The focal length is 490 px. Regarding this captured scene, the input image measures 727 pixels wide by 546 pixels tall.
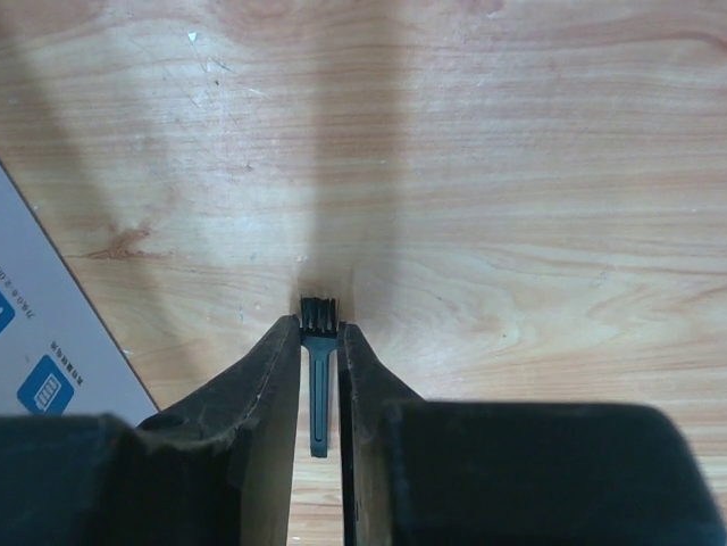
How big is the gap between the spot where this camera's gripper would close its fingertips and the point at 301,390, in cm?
3.4

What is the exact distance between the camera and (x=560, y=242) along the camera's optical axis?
0.450 feet

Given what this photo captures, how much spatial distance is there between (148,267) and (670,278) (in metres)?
0.153

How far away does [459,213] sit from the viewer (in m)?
0.132

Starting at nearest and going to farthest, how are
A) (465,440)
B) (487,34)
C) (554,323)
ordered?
(465,440)
(487,34)
(554,323)

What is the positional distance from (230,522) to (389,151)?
9.0 centimetres

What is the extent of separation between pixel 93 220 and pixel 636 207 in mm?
148

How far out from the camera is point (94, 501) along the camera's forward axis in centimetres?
3.1

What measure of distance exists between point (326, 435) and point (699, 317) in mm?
126

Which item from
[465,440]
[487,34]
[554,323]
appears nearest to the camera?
[465,440]

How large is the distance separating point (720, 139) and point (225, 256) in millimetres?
131

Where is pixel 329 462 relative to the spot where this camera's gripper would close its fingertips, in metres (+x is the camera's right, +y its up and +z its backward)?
(0.000, -0.059, -0.047)

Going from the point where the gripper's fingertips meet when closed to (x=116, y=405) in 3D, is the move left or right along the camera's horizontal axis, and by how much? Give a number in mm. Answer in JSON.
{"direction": "left", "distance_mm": 66}

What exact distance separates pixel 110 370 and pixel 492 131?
135 millimetres

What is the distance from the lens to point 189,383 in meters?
0.171

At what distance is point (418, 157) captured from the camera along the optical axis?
12.3cm

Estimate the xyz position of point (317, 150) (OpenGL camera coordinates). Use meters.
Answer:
(-0.012, 0.031, -0.122)

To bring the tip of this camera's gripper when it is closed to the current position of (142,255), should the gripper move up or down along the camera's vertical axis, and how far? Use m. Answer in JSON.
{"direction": "up", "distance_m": 0.022}

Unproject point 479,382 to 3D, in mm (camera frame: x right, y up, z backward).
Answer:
(39, -37, -169)

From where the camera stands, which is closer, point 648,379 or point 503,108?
point 503,108

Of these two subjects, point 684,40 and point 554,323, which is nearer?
point 684,40

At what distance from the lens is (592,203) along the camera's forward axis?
0.427 ft

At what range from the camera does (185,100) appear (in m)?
0.115

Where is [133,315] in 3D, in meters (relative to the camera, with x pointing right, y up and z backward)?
(-0.074, -0.014, -0.153)

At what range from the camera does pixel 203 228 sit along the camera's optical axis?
0.135 meters

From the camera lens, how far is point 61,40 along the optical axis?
0.107 m

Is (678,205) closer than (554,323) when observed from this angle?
Yes
